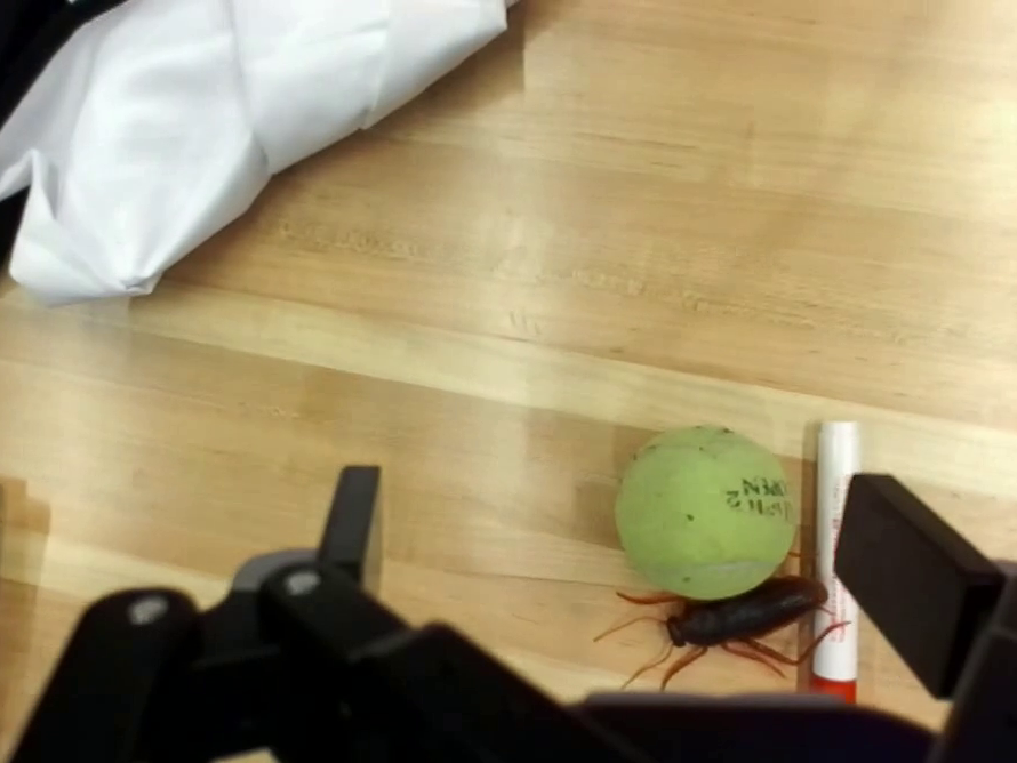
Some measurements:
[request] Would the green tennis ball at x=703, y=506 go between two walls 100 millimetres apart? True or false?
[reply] true
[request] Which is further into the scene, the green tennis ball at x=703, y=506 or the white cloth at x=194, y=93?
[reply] the white cloth
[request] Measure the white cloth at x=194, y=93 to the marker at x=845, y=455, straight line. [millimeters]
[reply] 301 millimetres
